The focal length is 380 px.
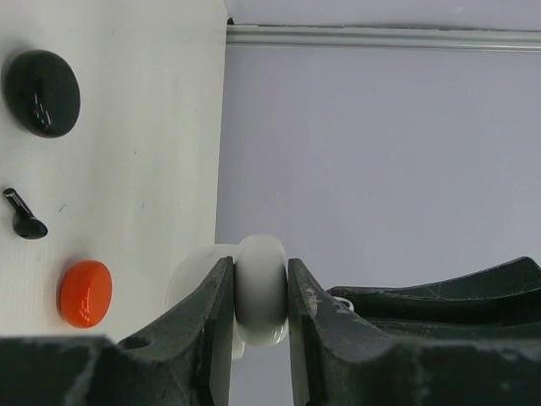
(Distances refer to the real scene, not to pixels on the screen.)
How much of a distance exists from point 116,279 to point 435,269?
655mm

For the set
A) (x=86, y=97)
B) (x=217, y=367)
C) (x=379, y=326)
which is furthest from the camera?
(x=86, y=97)

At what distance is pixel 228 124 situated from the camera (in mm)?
825

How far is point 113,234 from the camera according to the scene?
1.101 feet

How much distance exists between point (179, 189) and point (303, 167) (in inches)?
14.14

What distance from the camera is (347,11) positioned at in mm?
743

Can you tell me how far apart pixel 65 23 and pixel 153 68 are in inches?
6.18

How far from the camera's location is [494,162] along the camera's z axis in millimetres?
778

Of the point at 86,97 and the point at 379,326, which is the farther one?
the point at 86,97

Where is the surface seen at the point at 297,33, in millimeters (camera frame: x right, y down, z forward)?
(57, -351, 804)

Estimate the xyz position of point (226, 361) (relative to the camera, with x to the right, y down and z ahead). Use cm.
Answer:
(-1.3, 4.8, 11.3)

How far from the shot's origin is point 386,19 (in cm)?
75.9

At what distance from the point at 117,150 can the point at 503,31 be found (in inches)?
31.25

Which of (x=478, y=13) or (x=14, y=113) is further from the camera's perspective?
(x=478, y=13)

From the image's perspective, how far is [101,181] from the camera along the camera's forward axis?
310mm

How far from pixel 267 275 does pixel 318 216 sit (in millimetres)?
679

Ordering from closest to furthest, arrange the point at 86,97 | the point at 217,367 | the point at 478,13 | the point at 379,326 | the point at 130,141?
the point at 217,367 < the point at 379,326 < the point at 86,97 < the point at 130,141 < the point at 478,13

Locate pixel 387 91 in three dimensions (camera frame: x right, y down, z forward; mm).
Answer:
(241, -229, 799)

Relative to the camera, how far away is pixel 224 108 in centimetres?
82.7

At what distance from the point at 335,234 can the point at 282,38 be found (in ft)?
1.385

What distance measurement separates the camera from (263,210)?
0.817 m

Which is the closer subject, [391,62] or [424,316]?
[424,316]

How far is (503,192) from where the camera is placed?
2.546ft
